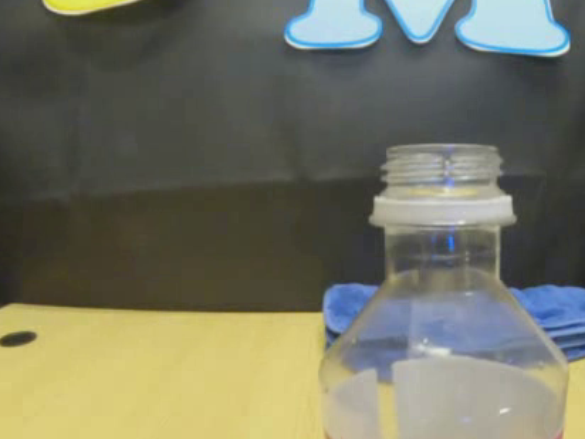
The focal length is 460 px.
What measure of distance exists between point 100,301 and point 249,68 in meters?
0.41

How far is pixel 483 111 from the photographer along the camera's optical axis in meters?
0.49

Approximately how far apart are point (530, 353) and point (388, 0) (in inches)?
21.47

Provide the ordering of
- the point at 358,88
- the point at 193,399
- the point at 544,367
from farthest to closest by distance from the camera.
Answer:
1. the point at 358,88
2. the point at 193,399
3. the point at 544,367

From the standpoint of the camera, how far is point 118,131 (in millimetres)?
588

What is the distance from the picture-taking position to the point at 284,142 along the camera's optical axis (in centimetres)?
53.9

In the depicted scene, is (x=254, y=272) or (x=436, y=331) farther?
(x=254, y=272)

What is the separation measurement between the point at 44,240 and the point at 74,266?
0.07 m

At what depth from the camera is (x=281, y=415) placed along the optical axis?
12.88 inches

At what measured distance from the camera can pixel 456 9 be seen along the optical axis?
19.23 inches

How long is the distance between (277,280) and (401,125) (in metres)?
0.26

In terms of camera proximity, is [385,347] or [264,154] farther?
[264,154]

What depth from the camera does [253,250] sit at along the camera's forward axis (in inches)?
21.99

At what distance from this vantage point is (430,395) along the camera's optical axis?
3.30 inches

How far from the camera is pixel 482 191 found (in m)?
0.10

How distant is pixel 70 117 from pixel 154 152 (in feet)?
0.57

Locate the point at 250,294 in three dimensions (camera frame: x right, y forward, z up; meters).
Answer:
(-0.056, 0.568, -0.105)

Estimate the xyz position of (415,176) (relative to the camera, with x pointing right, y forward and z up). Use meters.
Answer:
(0.027, 0.099, 0.011)

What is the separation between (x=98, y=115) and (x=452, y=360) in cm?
63.3

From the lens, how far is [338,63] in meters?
0.52

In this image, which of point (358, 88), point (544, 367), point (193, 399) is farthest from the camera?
point (358, 88)

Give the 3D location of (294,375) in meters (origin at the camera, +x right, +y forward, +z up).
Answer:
(-0.004, 0.397, -0.161)

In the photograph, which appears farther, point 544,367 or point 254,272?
point 254,272
